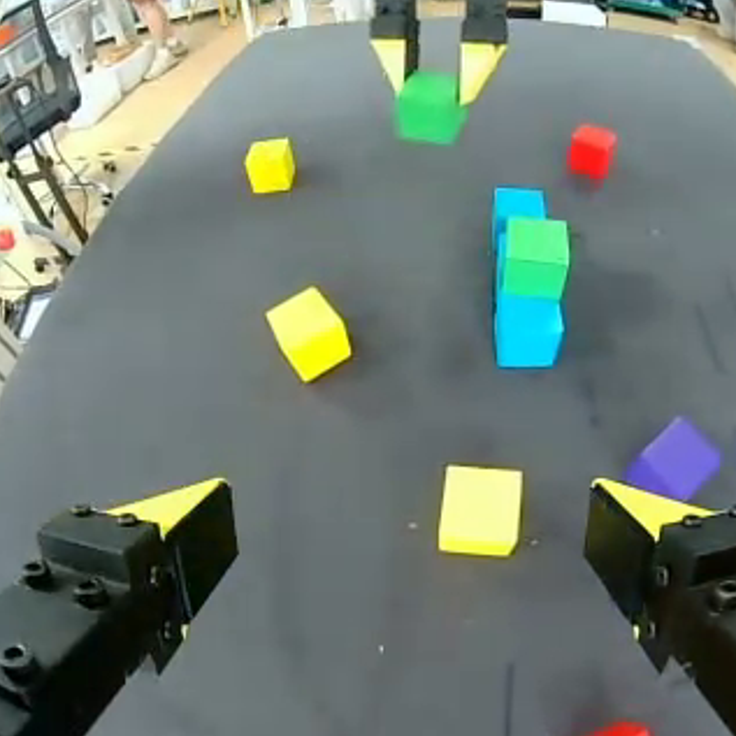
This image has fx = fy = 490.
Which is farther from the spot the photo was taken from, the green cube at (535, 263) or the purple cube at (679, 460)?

The green cube

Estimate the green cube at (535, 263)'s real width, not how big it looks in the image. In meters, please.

0.032 meters

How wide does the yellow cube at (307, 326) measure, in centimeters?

3.3 centimeters

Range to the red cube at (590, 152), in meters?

0.347 meters

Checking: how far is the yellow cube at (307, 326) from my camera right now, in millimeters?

237 millimeters

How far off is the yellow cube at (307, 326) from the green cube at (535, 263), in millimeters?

114 millimeters

